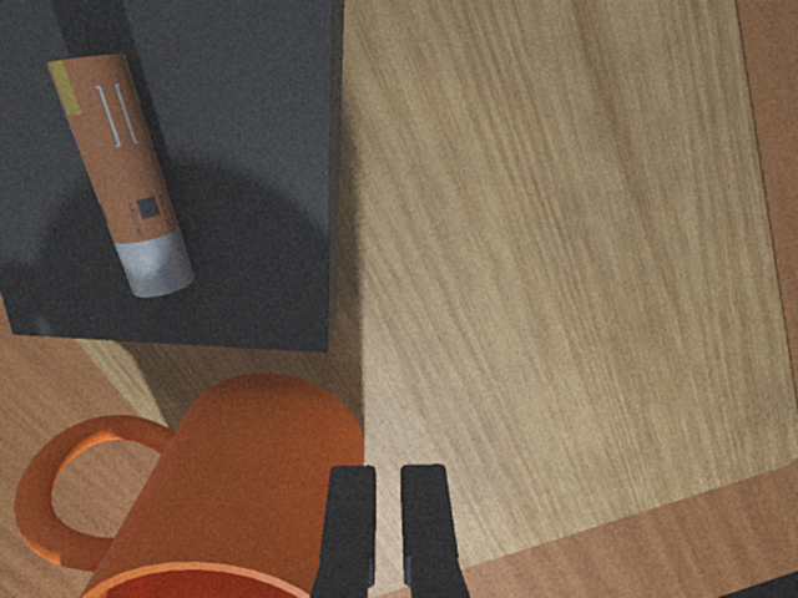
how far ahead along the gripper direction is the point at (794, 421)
Close to 0.106 m.
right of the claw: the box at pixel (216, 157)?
No
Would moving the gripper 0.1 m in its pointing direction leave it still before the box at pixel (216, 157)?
No
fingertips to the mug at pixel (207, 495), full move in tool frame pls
Roughly 0.057 m to the left, 0.047 m down and 0.041 m forward.
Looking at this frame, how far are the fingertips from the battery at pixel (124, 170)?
Distance is 0.106 m.
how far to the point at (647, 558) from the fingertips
That's about 0.250 m.
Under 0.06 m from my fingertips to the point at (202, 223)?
No
